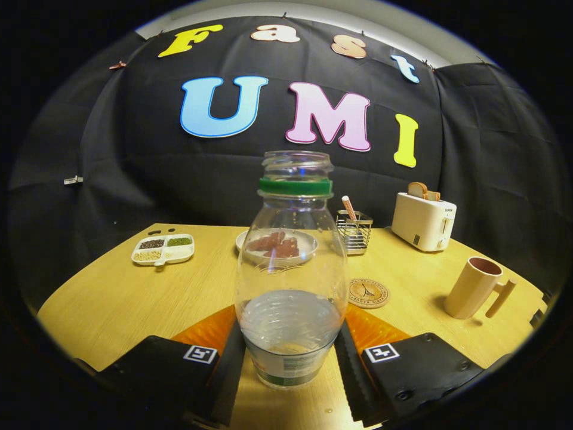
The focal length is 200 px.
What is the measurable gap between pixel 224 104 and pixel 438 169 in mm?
1132

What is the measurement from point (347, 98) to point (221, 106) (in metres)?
0.477

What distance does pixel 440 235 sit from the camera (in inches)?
16.90

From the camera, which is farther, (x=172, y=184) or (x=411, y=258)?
(x=172, y=184)

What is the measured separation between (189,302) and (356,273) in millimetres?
306

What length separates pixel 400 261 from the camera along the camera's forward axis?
1.328ft

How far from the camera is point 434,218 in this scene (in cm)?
42.9

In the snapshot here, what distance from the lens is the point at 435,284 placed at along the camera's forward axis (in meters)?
0.288

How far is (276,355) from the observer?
0.267 ft

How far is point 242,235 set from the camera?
470mm

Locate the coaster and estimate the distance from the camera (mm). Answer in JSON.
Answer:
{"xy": [368, 292], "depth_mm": 271}

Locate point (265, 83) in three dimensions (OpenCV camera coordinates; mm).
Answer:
(-78, -536, 542)

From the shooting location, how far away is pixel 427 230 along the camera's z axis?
0.447 metres

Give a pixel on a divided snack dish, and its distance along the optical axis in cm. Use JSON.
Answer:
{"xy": [163, 249], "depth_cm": 35.3}

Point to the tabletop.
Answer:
(109, 304)

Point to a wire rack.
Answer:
(354, 232)

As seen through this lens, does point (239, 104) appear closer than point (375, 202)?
Yes

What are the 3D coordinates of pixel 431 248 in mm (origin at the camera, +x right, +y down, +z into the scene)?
(415, 105, 442)

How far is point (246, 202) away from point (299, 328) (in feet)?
1.873

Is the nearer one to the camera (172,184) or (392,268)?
(392,268)

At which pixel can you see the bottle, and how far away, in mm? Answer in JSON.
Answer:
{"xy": [291, 280], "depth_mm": 81}

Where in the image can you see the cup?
(472, 288)

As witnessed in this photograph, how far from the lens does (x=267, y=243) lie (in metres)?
0.084
